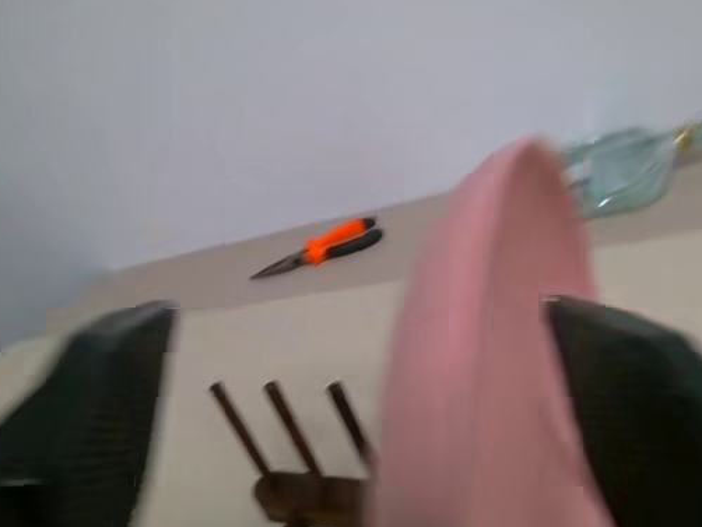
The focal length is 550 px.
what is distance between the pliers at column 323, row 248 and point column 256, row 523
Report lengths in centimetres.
Somewhere around 34.9 centimetres.
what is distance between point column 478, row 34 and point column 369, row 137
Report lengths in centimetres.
Somewhere around 15.9 centimetres.
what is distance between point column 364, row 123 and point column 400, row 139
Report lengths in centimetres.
Somewhere around 4.5 centimetres.
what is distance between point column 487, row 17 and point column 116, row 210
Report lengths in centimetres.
Somewhere around 56.5 centimetres.
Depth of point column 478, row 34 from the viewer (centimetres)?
Estimated at 56.6 centimetres.
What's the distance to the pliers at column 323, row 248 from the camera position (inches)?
It's about 24.5 inches away.
